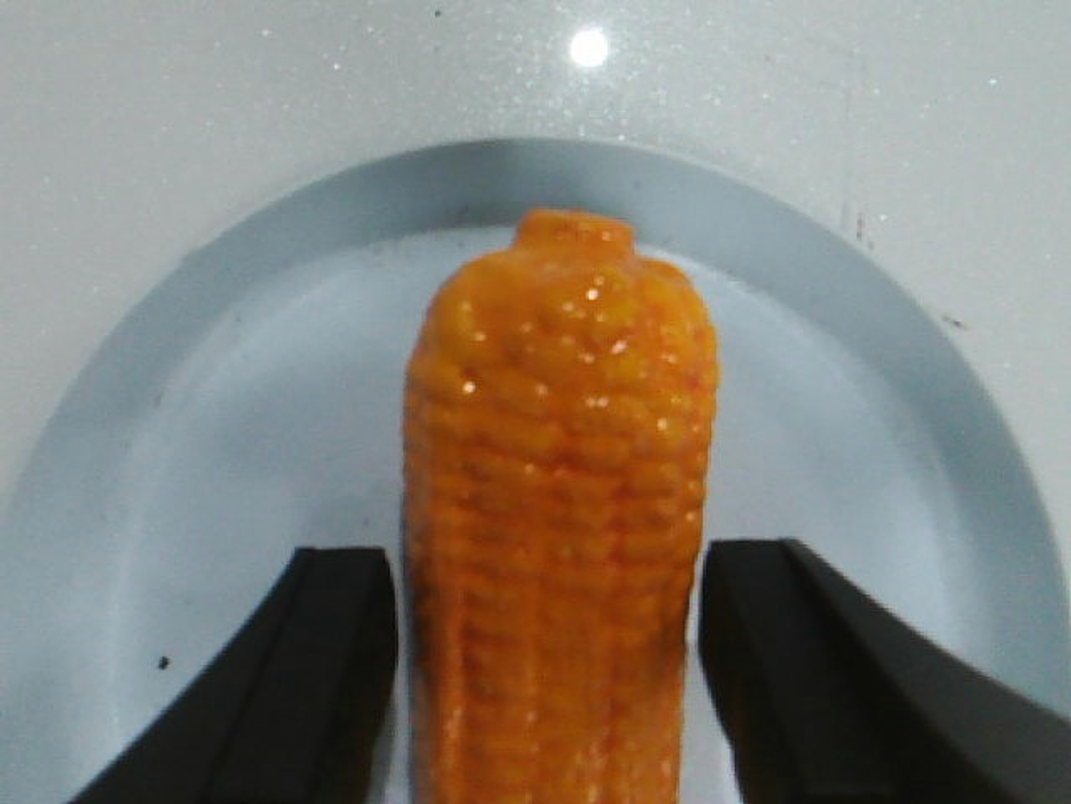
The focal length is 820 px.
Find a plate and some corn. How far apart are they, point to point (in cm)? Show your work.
Plate: at (225, 436), depth ≈ 14.9 cm
Corn: at (563, 377), depth ≈ 10.3 cm
Difference in the image plane ≈ 6.0 cm
Depth difference = 14.9 − 10.3 = 4.6 cm
Total distance = √(difference in the image plane² + depth difference²) = √(6.0² + 4.6²) = 7.6 cm
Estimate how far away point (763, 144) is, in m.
0.160
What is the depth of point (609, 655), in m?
0.106
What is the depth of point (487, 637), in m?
0.106
